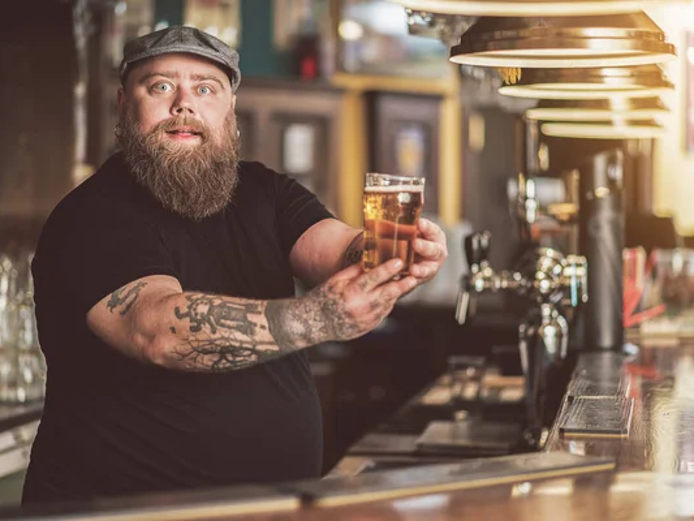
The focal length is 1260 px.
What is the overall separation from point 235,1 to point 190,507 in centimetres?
822

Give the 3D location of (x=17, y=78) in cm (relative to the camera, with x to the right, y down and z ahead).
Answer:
(-132, -73, 504)

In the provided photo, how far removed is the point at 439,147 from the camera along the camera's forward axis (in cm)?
1056

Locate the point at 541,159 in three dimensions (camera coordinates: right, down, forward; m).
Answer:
(0.57, -0.30, 3.72)

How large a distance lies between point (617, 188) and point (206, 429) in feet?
6.21

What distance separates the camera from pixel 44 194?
5.12m

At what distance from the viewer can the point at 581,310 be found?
3745mm

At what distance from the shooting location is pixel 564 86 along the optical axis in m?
2.95

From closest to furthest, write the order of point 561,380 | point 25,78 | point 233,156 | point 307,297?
point 307,297, point 233,156, point 561,380, point 25,78

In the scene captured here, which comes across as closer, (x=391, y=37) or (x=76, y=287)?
(x=76, y=287)

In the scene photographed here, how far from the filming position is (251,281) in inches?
102

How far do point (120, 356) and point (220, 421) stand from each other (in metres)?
0.23

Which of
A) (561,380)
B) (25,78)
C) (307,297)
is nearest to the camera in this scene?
(307,297)

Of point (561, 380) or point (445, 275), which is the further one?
point (445, 275)

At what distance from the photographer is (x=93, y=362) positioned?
2398mm

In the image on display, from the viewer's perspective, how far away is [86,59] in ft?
20.6

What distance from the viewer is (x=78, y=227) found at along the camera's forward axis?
2.38m

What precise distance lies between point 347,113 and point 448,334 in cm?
343

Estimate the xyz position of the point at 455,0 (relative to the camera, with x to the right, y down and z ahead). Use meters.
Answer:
(0.17, -0.41, 1.99)

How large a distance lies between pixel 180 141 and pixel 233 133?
6.9 inches

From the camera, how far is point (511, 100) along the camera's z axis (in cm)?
841

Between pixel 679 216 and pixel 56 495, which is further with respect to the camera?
pixel 679 216

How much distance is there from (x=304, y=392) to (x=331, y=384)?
3818mm
